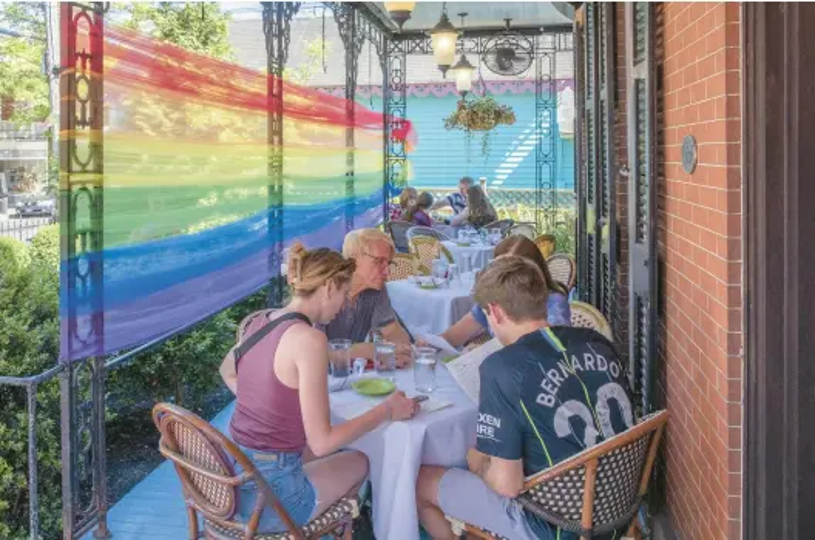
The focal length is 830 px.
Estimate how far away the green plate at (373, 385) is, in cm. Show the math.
Endpoints: (352, 387), (396, 387)
Physical span ≈ 16.4 cm
Apparent span = 396 − 352 = 44 px
Distance from the camera = focal length × physical span ÷ apparent span = 830 × 16.4 ÷ 44 = 309.4 cm
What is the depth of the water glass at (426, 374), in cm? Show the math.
Endpoints: (425, 346), (423, 394)
Physical span ≈ 17.6 cm
Apparent span = √((425 − 423)² + (394 − 346)²) = 48 px
Distance from the camera = focal length × physical span ÷ apparent span = 830 × 17.6 ÷ 48 = 304.3 cm
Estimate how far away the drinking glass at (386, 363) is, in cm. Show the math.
Endpoints: (384, 341), (384, 377)
Physical span ≈ 14.4 cm
Apparent span = 377 − 341 = 36 px
Distance from the camera = focal length × physical span ÷ apparent span = 830 × 14.4 ÷ 36 = 332.0 cm
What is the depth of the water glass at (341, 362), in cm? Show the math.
Endpoints: (340, 340), (340, 389)
Physical span ≈ 18.7 cm
Apparent span = 389 − 340 = 49 px
Distance from the camera = focal length × physical span ÷ apparent span = 830 × 18.7 ÷ 49 = 316.8 cm
